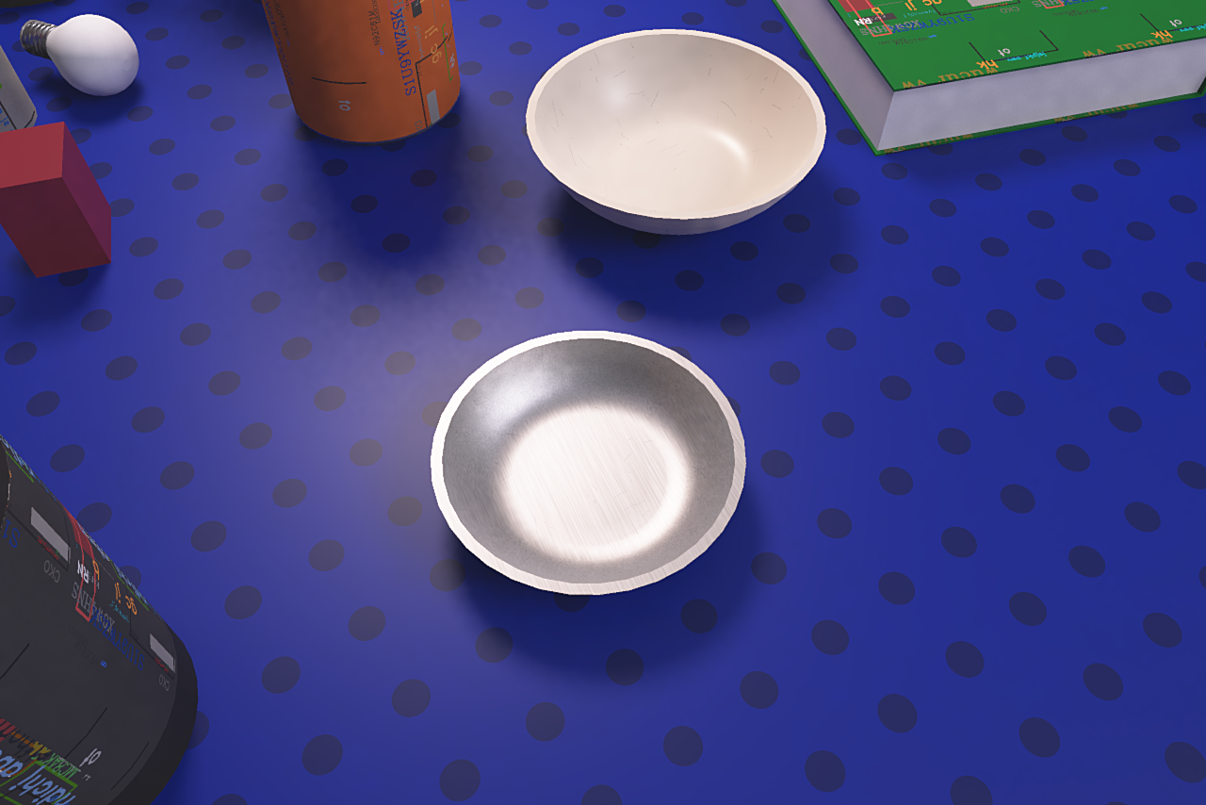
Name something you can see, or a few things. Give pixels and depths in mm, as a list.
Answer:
- bulb (86,52): 367 mm

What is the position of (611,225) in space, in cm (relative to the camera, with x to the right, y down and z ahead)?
(0.3, -6.3, 34.6)

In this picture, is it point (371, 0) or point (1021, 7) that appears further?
point (1021, 7)

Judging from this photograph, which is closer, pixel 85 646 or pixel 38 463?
pixel 85 646

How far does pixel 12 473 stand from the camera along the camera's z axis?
0.171 meters

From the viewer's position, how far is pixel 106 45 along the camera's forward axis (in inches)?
14.54

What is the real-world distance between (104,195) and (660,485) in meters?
0.229

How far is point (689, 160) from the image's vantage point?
361mm

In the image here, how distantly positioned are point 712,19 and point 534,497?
253mm

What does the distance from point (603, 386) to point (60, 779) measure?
16.9 cm

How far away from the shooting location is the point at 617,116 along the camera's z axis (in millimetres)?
370

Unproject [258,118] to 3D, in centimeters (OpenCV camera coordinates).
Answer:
(-13.6, -11.2, 38.2)

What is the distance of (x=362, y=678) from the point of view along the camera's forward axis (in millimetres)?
248

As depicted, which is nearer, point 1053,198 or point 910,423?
point 910,423

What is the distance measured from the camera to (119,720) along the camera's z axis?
8.11 inches

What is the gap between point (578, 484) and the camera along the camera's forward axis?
27.8 centimetres

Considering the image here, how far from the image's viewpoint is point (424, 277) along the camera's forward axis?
13.03 inches

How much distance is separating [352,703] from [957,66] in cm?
29.7
